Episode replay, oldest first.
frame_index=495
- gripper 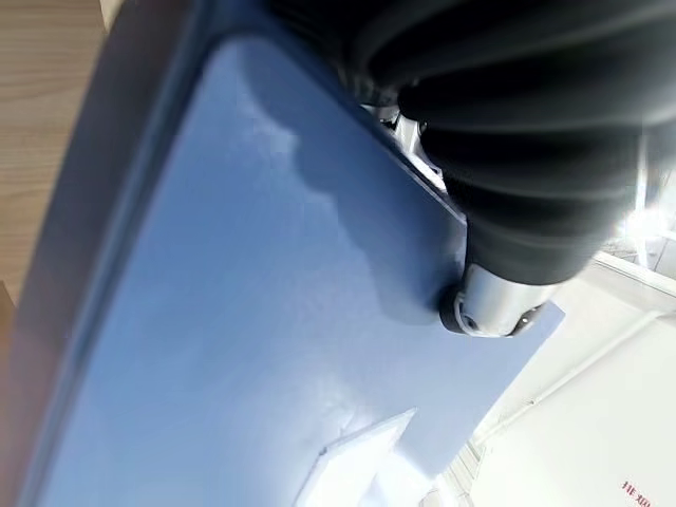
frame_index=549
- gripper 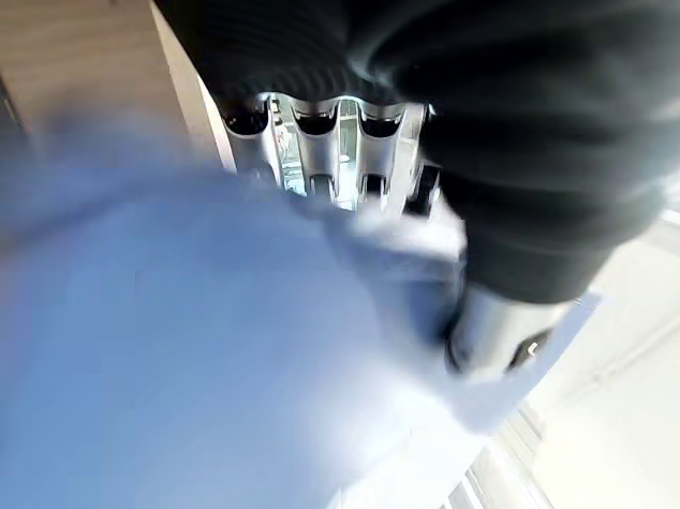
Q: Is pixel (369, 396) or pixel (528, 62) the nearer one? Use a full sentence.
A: Of pixel (369, 396) and pixel (528, 62), the shallower in depth is pixel (528, 62).
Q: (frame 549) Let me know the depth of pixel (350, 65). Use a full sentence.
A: The camera depth at pixel (350, 65) is 65 millimeters.
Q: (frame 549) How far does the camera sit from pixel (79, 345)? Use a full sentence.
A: The depth of pixel (79, 345) is 88 millimeters.
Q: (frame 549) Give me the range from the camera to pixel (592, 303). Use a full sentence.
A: In camera coordinates, pixel (592, 303) has a depth of 164 millimeters.
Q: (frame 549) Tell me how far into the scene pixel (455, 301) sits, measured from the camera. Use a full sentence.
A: Seen from the camera, pixel (455, 301) lies at a depth of 107 millimeters.
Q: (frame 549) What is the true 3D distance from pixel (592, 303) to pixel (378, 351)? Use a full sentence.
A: The real-world distance between pixel (592, 303) and pixel (378, 351) is approximately 130 millimeters.
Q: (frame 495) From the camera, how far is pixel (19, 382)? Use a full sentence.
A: Pixel (19, 382) sits 74 millimeters from the camera.
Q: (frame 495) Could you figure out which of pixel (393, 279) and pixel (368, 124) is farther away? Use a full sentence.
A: Between pixel (393, 279) and pixel (368, 124), the more distant from the lens is pixel (393, 279).
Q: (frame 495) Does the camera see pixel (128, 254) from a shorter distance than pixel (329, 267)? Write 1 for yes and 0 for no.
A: 1
